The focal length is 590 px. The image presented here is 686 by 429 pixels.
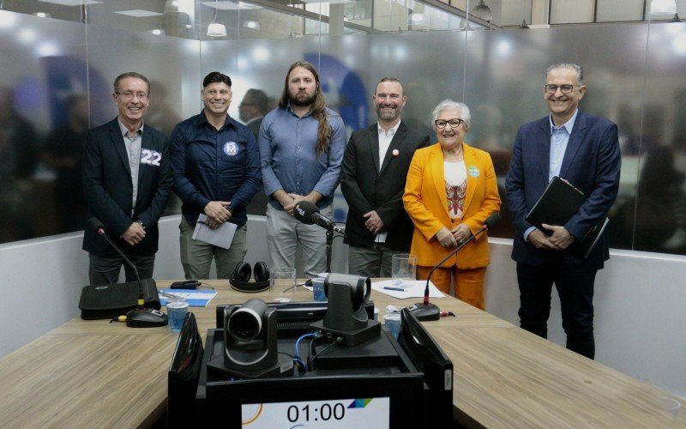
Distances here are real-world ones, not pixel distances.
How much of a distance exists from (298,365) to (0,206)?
9.12 ft

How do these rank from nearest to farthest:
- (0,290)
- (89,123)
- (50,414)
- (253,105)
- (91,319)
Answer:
(50,414) < (91,319) < (0,290) < (89,123) < (253,105)

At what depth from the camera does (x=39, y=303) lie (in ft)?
11.2

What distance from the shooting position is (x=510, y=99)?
12.9 feet

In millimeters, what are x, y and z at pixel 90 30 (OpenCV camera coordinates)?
(-1647, -1199, 3818)

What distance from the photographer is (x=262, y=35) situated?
4.70 m

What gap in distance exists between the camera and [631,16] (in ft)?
11.8

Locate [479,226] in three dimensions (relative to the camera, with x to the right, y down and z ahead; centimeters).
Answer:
(78, 7, 332)

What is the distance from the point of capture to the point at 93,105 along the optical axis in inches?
151

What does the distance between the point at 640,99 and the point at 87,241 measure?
3.41m

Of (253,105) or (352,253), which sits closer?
(352,253)

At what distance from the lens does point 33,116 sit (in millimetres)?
3439

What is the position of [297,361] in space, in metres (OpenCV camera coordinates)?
(-0.10, 0.31, 1.24)

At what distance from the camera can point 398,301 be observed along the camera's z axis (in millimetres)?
2369

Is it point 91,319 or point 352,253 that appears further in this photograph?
point 352,253

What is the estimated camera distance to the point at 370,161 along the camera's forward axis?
142 inches

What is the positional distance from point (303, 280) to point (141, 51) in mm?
2496

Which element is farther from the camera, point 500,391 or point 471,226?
point 471,226

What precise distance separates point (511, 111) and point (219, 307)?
2.83 meters

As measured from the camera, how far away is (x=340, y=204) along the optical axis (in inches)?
179

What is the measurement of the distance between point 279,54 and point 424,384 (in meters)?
3.90

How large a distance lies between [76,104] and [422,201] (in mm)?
2270

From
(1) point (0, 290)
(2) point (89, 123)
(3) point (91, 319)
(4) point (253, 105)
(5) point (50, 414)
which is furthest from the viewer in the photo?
(4) point (253, 105)
